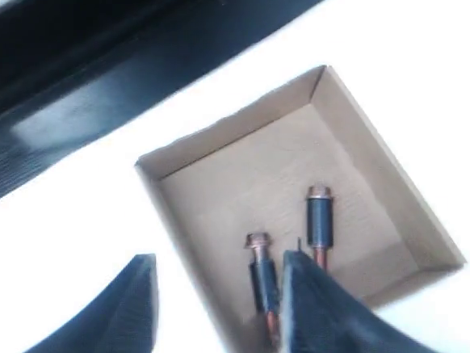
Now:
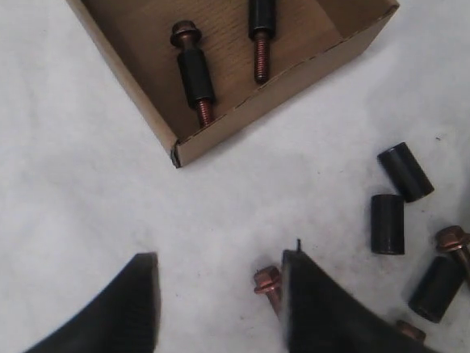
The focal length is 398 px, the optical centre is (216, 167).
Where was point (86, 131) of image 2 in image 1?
hidden
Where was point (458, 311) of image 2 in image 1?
out of view
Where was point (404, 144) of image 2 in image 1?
out of view
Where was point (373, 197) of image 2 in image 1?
out of view
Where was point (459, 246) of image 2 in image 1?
out of view
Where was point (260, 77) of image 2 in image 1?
hidden
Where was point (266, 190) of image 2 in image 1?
out of view
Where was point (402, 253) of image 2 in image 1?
out of view
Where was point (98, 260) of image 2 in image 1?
out of view
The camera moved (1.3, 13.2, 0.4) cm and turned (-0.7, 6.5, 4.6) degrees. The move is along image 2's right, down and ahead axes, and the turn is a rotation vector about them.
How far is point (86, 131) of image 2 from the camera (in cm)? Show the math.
Match in image 1: hidden, so can't triangulate
Estimated depth ≈ 26.3 cm
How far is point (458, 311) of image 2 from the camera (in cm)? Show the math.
Match in image 1: out of view, so can't triangulate
Estimated depth ≈ 24.1 cm
